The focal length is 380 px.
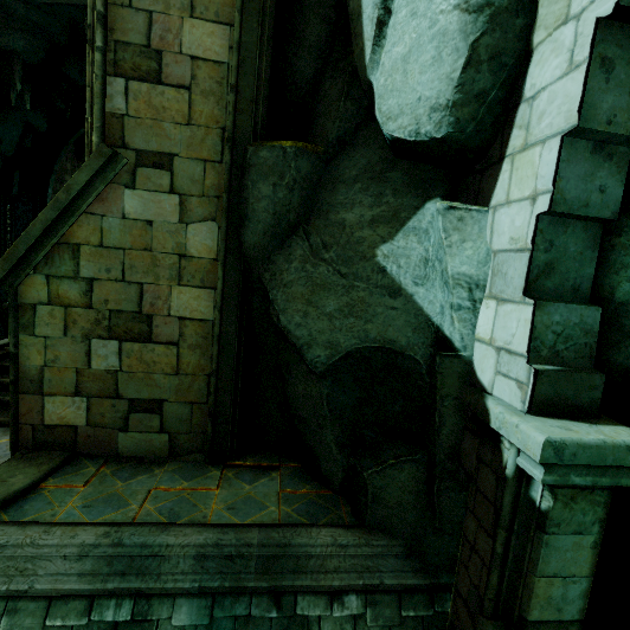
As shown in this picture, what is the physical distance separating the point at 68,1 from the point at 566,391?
19.7 metres

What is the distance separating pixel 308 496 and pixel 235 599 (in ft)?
4.77

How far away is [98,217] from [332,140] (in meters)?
3.15

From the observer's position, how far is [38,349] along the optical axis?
16.9 feet

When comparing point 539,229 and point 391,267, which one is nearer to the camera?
point 539,229

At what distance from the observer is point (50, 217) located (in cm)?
487

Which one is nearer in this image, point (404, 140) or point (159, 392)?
point (404, 140)

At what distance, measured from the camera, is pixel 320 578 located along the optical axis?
3.93 meters

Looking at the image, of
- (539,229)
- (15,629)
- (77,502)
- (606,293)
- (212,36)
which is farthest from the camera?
(212,36)

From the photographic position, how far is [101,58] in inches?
185

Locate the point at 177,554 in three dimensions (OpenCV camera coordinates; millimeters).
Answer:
(-1401, 2453, 3895)

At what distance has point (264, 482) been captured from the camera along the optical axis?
17.1ft

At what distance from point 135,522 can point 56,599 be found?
837mm

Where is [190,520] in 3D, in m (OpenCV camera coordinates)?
(-1.41, 2.33, 4.33)

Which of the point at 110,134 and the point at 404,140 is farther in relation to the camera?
the point at 110,134

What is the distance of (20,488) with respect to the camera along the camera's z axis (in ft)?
14.8

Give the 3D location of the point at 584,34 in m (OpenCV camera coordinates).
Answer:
(1.84, -1.91, 2.54)

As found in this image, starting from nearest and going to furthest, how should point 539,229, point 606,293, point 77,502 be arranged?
point 539,229 < point 606,293 < point 77,502

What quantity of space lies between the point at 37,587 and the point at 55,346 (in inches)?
109

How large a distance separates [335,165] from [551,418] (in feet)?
12.4

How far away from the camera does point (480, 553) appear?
303cm

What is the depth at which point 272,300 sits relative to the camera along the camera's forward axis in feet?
15.5

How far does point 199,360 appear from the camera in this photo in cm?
536
